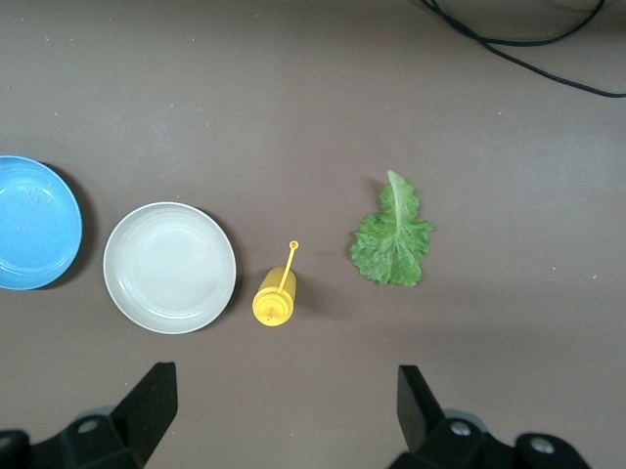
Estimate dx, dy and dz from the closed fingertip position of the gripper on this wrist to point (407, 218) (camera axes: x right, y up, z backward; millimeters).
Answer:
(144, 85, -387)

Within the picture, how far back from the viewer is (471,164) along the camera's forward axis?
1.843 feet

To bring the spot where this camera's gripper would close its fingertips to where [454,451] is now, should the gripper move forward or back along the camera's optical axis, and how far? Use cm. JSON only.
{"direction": "back", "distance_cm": 6.9}

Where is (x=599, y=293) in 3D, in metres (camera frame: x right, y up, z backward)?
(0.439, -0.089, -0.580)

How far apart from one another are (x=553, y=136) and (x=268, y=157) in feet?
1.389

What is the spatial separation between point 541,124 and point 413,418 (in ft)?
1.874

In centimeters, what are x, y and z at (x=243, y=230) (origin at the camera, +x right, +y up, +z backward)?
(-11.0, 0.9, -57.5)

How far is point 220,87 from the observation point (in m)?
0.553

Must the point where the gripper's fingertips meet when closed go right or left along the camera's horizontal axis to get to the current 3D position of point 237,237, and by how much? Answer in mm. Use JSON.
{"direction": "left", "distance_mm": 108}

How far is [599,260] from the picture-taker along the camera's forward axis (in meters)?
0.575

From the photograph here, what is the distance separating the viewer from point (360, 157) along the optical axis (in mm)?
563

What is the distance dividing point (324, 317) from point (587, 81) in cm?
52.1

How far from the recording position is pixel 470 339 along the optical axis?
0.590 metres

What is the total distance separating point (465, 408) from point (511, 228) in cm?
29.7

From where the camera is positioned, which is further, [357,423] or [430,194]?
[357,423]

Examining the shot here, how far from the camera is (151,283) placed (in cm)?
58.0

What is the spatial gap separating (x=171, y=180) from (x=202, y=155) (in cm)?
6.0

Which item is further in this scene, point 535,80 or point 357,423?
point 357,423

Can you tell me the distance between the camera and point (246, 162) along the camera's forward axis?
22.22 inches

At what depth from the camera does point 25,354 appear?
599mm

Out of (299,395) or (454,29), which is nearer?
(454,29)

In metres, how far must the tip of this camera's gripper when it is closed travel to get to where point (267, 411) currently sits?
0.500

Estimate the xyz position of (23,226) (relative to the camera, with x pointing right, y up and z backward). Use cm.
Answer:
(-44.1, 1.5, -56.7)

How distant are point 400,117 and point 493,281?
11.33 inches

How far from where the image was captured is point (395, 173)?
0.565 meters
